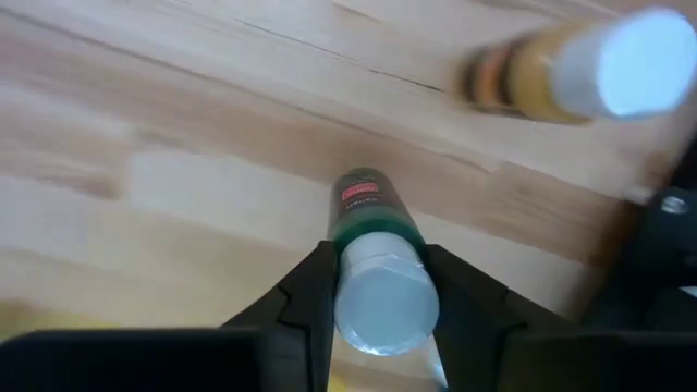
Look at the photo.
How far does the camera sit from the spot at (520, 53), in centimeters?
about 12.7 cm
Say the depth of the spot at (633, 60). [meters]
about 0.093 m
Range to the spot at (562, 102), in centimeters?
about 11.0 cm
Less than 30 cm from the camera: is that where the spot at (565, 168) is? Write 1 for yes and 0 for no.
1
